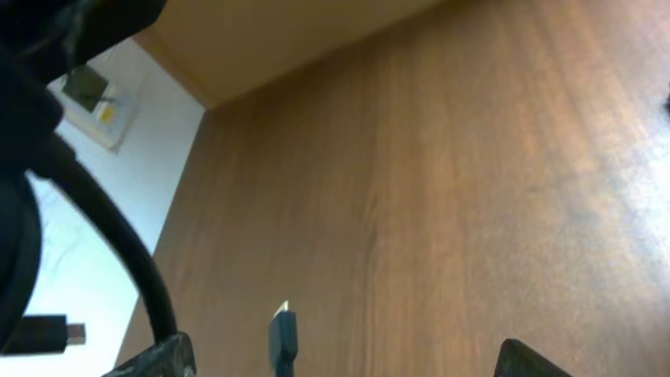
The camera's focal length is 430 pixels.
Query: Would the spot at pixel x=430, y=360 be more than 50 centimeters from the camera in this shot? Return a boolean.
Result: false
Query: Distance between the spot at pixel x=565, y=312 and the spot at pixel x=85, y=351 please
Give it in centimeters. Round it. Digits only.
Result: 60
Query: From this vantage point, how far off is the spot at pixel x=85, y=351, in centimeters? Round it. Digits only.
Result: 59
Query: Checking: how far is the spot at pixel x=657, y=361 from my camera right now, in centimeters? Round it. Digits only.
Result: 30
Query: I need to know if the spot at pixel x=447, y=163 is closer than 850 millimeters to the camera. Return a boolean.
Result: true
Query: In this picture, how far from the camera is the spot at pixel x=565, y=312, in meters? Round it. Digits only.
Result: 0.35
